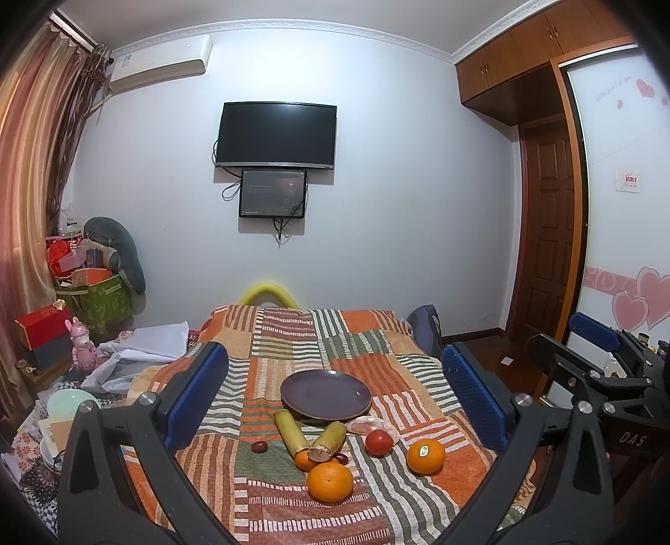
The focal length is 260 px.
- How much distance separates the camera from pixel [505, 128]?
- Roughly 176.1 cm
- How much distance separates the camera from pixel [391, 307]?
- Roughly 180.5 cm
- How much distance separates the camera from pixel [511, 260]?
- Roughly 196.9 cm
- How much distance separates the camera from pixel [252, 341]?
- Roughly 70.5 cm
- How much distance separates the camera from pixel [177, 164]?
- Roughly 132.6 cm
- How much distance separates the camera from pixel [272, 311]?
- Roughly 88.6 cm
